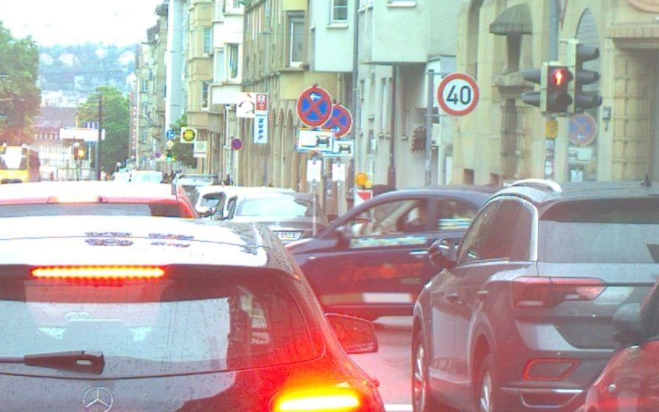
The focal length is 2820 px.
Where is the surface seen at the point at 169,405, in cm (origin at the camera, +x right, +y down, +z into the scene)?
(-43, 53, 758)

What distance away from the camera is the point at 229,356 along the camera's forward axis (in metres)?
7.66

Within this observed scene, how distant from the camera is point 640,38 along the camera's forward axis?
35.9 metres

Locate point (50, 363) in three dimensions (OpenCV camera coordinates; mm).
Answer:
(-748, 422, 7543)

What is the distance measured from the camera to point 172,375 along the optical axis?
762cm

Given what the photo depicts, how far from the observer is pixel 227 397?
25.0 ft

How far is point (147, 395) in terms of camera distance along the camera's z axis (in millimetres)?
7565

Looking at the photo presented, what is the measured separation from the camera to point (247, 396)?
24.9 ft

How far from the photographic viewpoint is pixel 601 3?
128 ft

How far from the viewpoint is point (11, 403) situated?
7555mm

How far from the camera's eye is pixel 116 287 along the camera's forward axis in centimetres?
781
